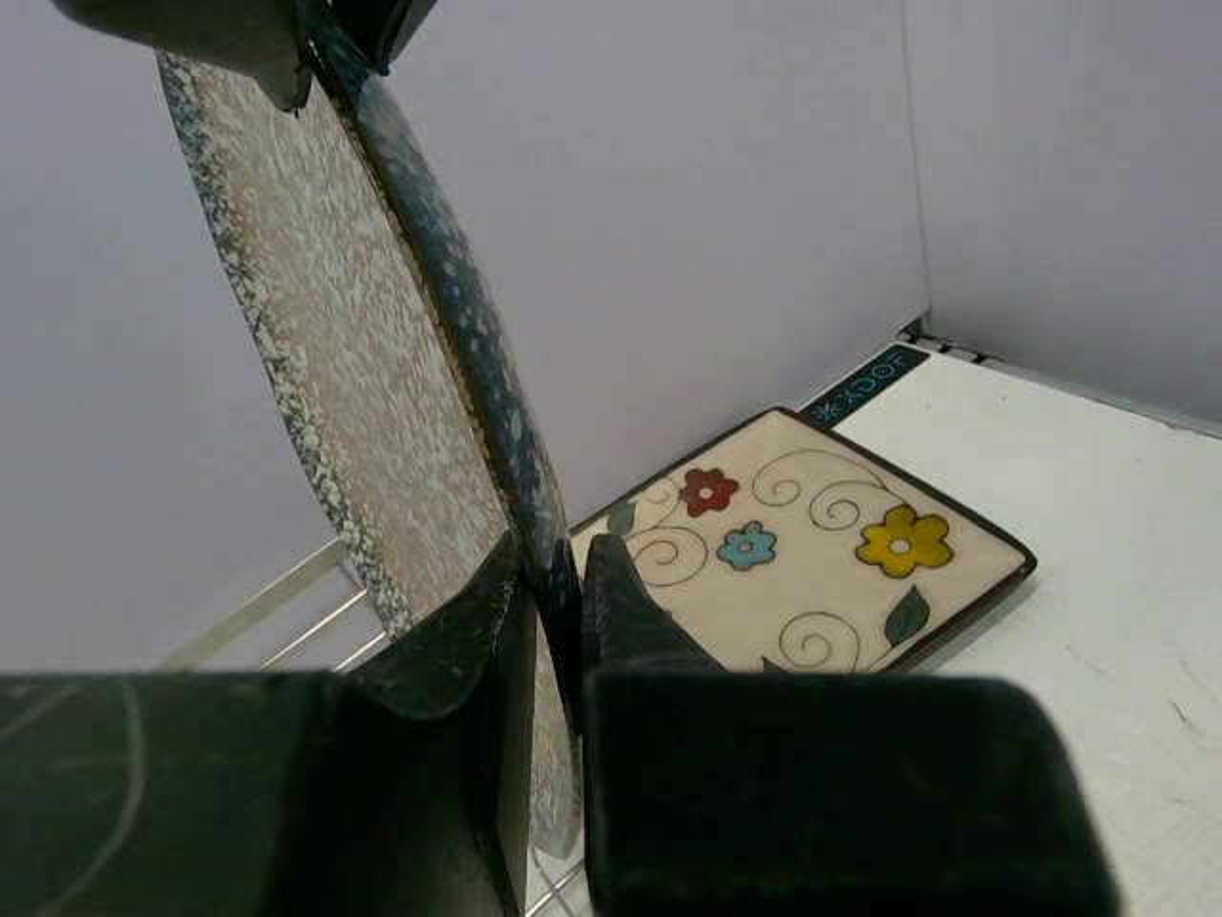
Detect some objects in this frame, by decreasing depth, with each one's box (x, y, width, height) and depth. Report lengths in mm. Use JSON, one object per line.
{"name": "square floral plate", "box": [575, 409, 462, 263], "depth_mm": 438}
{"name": "metal wire dish rack", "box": [158, 541, 434, 376], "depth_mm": 429}

